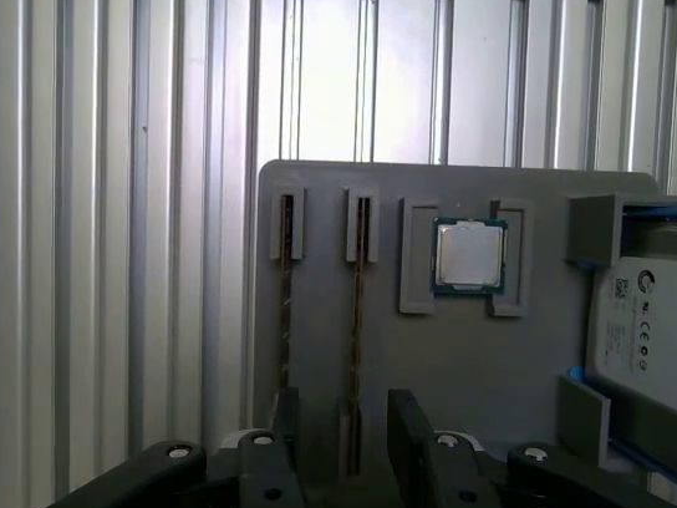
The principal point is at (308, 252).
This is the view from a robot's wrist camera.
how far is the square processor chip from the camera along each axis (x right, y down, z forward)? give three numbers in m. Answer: (0.077, -0.003, 0.240)
